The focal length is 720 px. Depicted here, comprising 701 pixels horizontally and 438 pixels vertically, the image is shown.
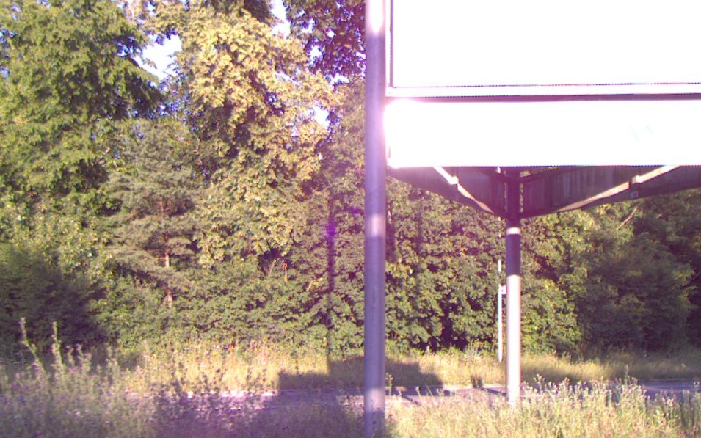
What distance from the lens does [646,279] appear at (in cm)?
3387

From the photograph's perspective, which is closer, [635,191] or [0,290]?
[635,191]

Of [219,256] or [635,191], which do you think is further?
[219,256]

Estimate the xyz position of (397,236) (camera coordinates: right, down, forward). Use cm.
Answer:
(170, 66, 2688)

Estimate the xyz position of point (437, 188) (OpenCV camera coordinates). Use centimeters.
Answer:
(78, -26, 673)

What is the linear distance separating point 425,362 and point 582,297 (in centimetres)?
1118

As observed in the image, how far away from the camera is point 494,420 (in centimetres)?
658

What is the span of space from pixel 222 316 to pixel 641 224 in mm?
28184

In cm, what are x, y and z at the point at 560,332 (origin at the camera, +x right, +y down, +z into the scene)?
(883, 466, 3084)

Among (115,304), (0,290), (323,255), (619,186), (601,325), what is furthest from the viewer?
(601,325)

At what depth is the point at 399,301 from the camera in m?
26.6

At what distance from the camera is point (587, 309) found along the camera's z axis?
3176 centimetres

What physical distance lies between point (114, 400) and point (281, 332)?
22.2 metres

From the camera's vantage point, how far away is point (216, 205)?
1114 inches

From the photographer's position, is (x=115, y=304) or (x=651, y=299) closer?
(x=115, y=304)

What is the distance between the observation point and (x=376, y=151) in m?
5.58

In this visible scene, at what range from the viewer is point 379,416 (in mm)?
5453

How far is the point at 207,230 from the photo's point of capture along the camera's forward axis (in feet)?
89.8

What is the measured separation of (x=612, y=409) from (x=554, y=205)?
208 cm

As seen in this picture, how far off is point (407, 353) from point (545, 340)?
7.72m

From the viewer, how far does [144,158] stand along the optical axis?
28.1 metres

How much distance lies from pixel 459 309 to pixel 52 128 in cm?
1937

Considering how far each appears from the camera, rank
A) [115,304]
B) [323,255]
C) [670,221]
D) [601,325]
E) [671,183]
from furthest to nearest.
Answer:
[670,221] → [601,325] → [323,255] → [115,304] → [671,183]
